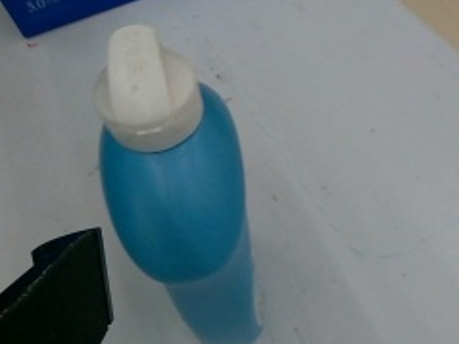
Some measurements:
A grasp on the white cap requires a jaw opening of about 33 mm.
